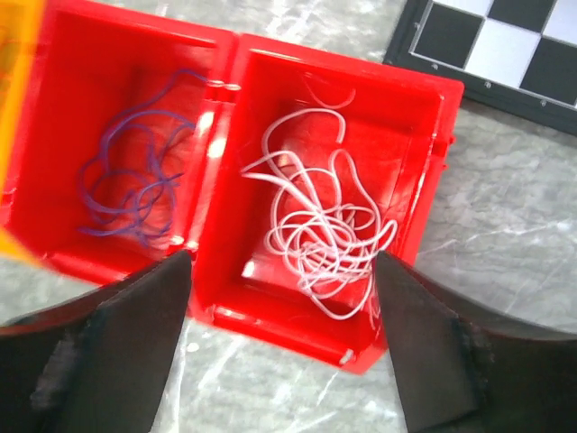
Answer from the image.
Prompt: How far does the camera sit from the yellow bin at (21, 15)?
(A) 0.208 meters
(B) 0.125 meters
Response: A

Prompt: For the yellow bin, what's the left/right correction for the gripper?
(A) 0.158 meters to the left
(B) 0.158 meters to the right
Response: A

